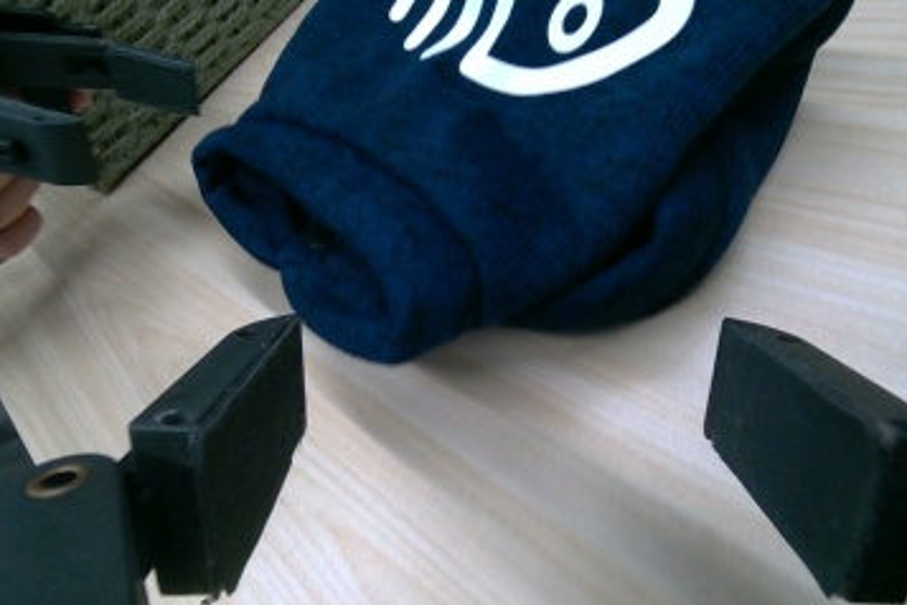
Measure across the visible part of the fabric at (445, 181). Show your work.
Actual size ≈ 20.7 cm
Endpoints: (199, 181), (760, 181)
Apparent size = 760 − 199 = 561 px
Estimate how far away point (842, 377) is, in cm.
7.3
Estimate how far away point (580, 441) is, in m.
0.153
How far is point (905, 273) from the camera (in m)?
0.142
